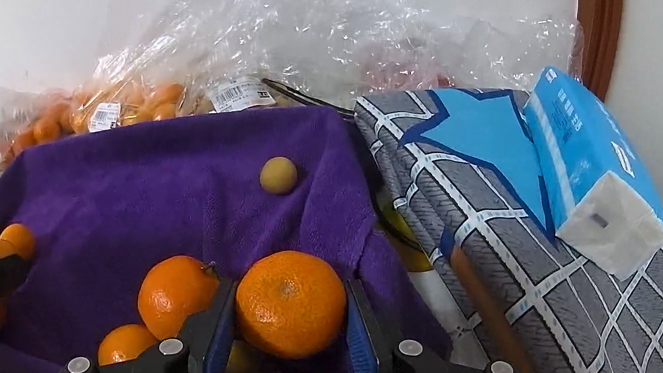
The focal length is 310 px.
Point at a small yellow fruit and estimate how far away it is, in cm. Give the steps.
Location: (278, 175)
Edge pixels: (259, 176), (298, 176)
Size in pixels = 298 - 259 = 39 px
Real size: about 2.5 cm
Distance = focal length * real size / size in pixels = 310 * 2.5 / 39 = 19.9 cm
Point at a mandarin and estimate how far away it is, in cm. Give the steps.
Location: (290, 302)
Edge pixels: (235, 298), (345, 311)
Size in pixels = sqrt((345 - 235)^2 + (311 - 298)^2) = 111 px
Real size: about 3.8 cm
Distance = focal length * real size / size in pixels = 310 * 3.8 / 111 = 10.6 cm
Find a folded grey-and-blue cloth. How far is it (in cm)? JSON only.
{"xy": [540, 249], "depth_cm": 11.2}
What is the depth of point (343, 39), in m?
0.291
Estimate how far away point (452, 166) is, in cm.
14.7
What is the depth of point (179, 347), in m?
0.075
